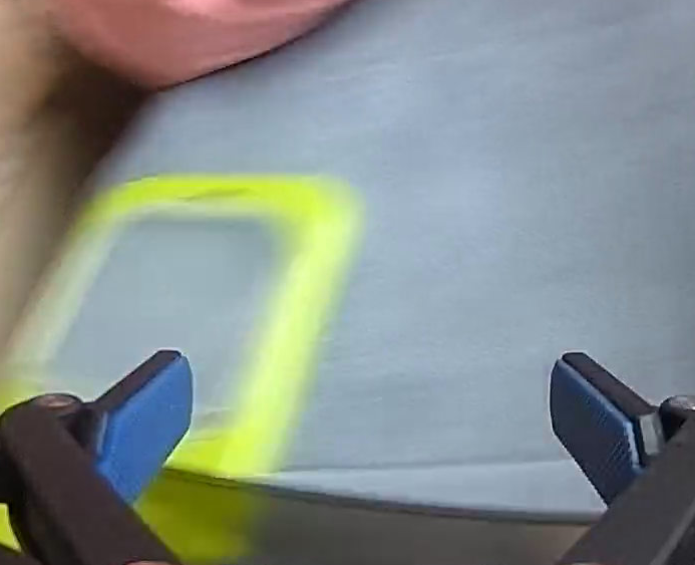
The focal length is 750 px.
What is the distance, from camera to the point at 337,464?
42.6cm

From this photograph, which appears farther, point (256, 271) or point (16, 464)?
point (256, 271)

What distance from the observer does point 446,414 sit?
42.1 centimetres

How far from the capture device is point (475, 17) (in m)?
0.624

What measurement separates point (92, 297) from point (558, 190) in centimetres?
34.8

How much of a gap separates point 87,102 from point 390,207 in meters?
0.723

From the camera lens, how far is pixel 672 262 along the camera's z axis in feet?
1.368

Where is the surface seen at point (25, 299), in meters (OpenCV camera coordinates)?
(-0.434, 0.031, 0.948)

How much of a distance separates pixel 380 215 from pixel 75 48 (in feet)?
2.351

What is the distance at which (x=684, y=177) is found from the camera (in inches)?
17.52

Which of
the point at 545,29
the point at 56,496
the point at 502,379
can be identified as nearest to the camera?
the point at 56,496

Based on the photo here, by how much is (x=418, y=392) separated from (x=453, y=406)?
0.024 metres

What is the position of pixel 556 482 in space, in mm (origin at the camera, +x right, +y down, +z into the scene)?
(109, 108, 377)

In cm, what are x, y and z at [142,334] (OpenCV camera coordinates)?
(-14.3, 3.8, 51.1)

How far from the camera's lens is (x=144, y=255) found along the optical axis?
0.560m

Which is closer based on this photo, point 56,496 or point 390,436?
point 56,496

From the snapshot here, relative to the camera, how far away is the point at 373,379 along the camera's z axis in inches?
17.72

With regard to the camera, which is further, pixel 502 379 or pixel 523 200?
pixel 523 200

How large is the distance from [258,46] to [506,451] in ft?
1.473

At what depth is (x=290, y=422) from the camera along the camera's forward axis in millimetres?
451

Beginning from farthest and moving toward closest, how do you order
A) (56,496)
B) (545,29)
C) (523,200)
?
(545,29)
(523,200)
(56,496)

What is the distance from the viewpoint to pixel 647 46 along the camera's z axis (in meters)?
0.526

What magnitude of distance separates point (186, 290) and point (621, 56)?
371 millimetres
